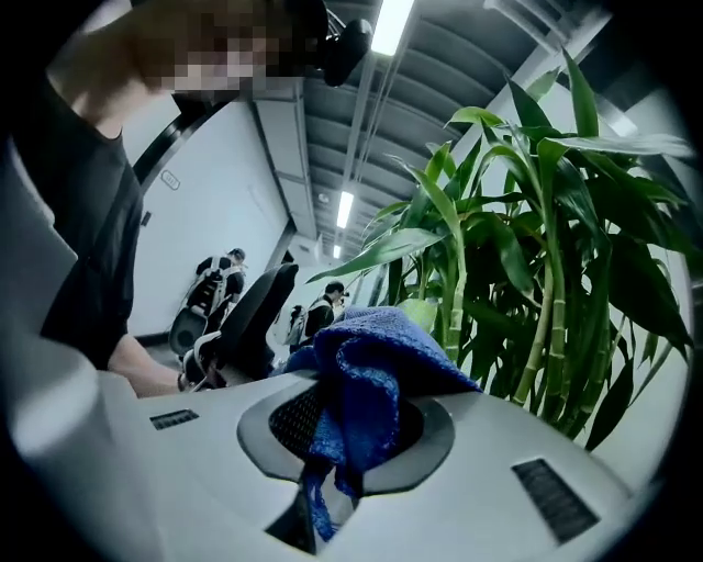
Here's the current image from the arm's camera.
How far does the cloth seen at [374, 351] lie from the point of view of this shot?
Around 0.07 m.
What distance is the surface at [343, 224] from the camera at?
Roughly 3.84 m.
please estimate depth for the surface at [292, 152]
I'd estimate 2.03 m.
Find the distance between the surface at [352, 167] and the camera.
The surface at [352, 167] sits about 2.43 m away.
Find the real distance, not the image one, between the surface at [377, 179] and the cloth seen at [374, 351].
About 3.09 m, straight-line.
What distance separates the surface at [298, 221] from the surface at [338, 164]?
2.35 m or so.
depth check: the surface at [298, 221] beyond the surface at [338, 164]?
yes
